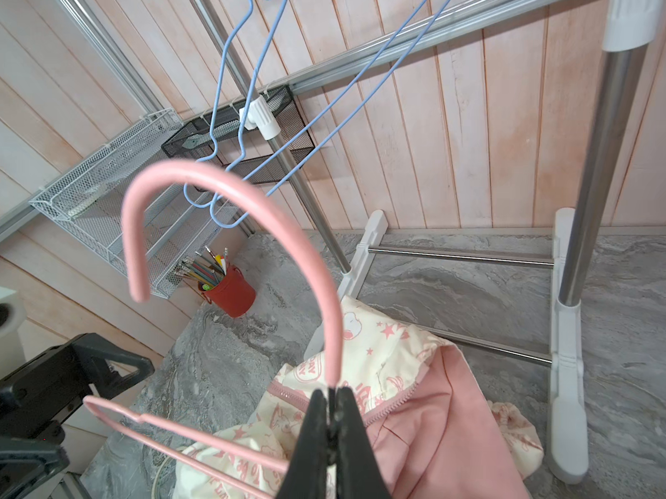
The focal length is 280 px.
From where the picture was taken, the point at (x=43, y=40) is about 23.1 inches away.
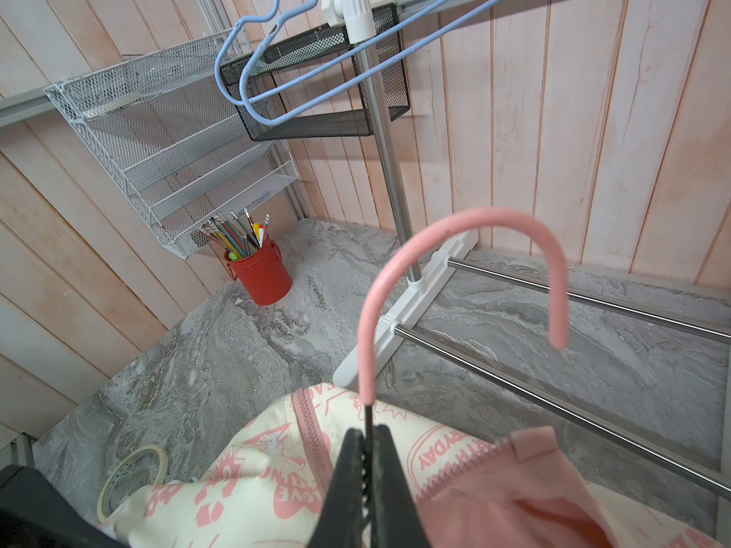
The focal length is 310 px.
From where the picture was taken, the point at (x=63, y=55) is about 20.0 inches away.
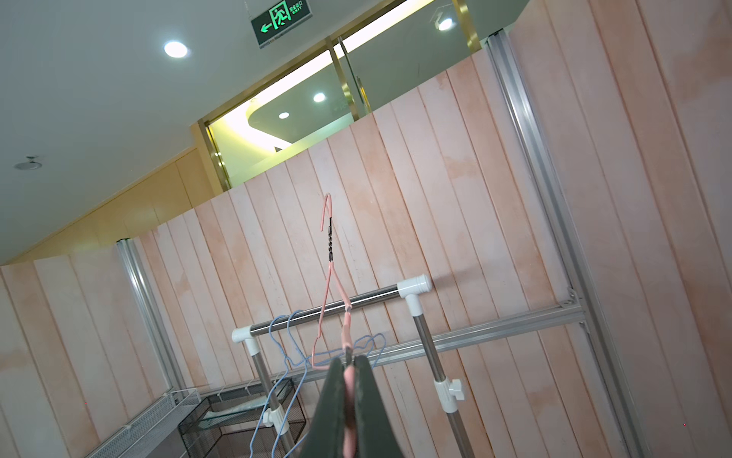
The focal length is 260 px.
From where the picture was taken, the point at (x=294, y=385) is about 29.8 inches away.
